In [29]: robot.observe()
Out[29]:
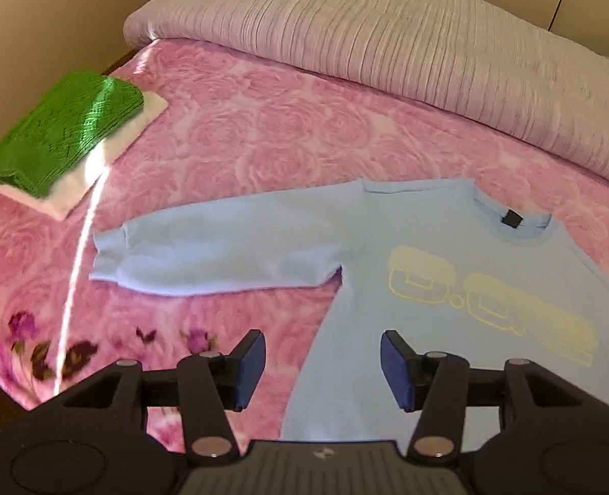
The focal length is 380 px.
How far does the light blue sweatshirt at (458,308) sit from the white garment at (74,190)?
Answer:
633 mm.
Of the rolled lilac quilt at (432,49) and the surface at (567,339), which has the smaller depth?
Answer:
The surface at (567,339).
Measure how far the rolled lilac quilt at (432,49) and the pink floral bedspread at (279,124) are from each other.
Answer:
374 mm.
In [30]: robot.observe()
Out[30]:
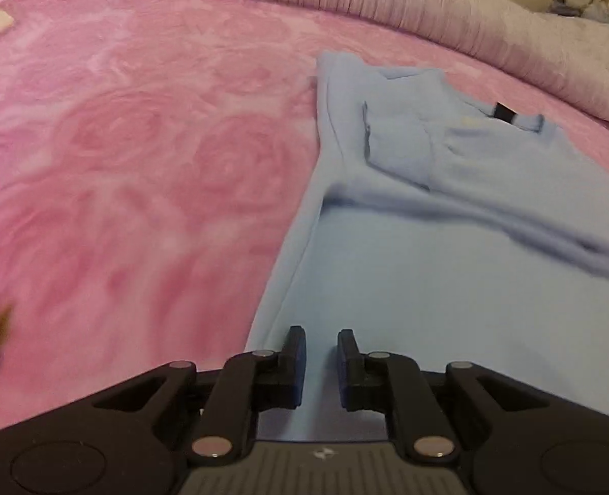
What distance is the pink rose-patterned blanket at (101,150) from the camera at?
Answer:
231 mm.
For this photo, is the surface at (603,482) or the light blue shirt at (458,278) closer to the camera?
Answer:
The surface at (603,482).
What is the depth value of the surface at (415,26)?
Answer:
554 mm.
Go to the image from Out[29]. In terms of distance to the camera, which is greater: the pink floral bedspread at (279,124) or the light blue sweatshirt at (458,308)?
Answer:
The pink floral bedspread.
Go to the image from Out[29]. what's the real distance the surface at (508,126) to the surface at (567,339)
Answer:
465 mm.
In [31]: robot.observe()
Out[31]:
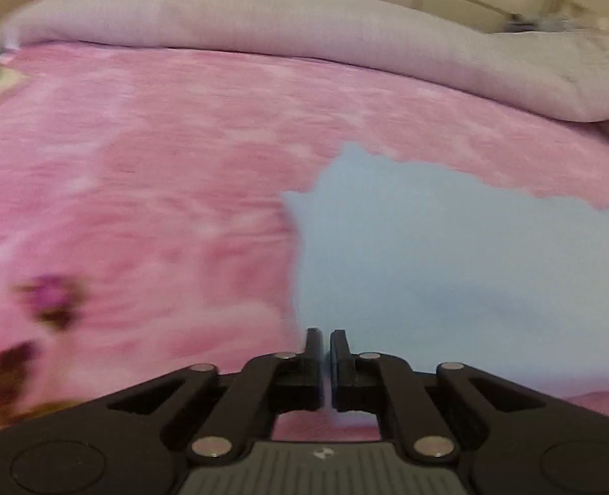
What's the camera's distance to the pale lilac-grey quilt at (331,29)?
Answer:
645 mm.
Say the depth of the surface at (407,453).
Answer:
58 mm.
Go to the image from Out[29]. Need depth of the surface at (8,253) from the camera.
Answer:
496 mm.
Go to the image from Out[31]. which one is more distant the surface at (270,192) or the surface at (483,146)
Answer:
The surface at (483,146).
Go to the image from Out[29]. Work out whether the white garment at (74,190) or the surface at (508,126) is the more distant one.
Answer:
The surface at (508,126).
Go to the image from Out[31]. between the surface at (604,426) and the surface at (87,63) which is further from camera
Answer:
The surface at (87,63).
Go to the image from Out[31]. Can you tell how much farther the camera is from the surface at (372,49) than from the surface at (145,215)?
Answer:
395 mm.
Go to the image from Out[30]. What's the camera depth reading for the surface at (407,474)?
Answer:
52 mm.
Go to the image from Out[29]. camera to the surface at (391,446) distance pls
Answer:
61 mm.
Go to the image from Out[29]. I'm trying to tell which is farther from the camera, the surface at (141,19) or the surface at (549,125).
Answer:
The surface at (141,19).
